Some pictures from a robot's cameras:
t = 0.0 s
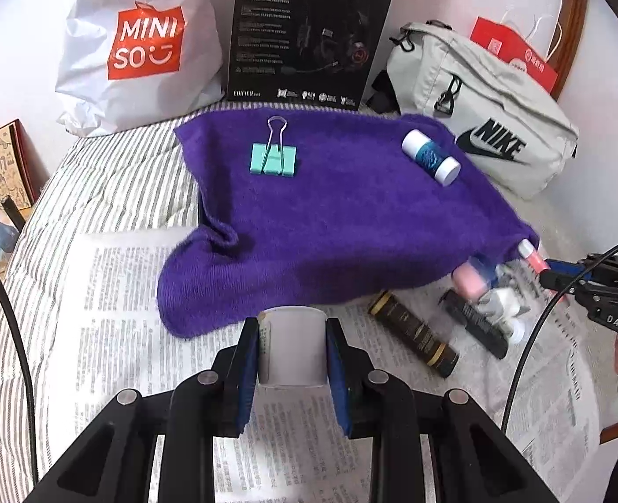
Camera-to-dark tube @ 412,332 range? roughly 16.9 centimeters
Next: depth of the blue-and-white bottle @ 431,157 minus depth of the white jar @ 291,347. roughly 19.2 centimeters
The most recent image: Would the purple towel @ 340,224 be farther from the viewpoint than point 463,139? no
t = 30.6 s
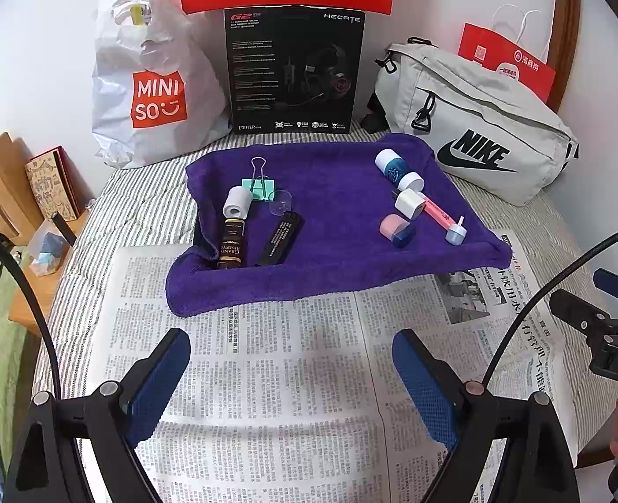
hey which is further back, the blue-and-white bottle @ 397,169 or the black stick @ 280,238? the blue-and-white bottle
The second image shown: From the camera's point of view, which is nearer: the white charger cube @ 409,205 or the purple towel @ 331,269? the purple towel
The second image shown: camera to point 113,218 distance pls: roughly 31.0 centimeters
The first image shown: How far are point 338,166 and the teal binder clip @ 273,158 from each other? roughly 7.2 centimeters
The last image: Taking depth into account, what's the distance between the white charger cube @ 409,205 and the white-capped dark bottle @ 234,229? roughly 20.7 centimeters
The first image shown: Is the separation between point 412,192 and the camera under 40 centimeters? yes
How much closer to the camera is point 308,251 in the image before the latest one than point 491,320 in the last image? 4.6 centimeters
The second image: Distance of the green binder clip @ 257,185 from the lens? roughly 32.1 centimeters
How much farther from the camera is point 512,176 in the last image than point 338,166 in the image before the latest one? 7.1 centimeters
